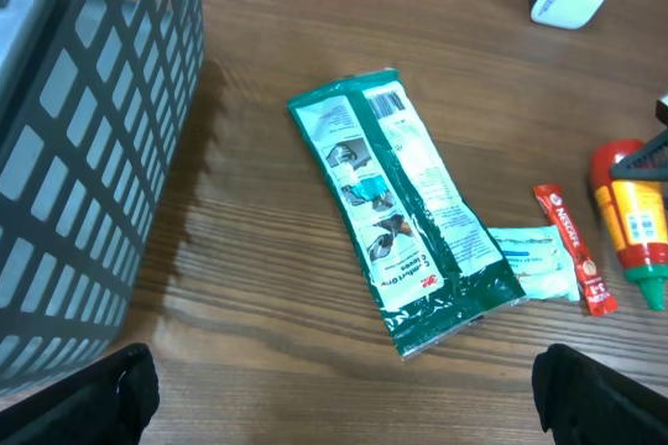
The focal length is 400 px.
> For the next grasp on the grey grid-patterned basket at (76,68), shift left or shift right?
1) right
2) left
2
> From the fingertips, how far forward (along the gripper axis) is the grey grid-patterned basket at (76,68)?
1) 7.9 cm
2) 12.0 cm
2
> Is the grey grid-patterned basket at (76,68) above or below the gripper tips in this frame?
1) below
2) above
2
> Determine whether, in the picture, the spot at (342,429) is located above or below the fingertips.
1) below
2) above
1
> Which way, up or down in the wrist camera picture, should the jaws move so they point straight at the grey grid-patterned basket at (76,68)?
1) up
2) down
1
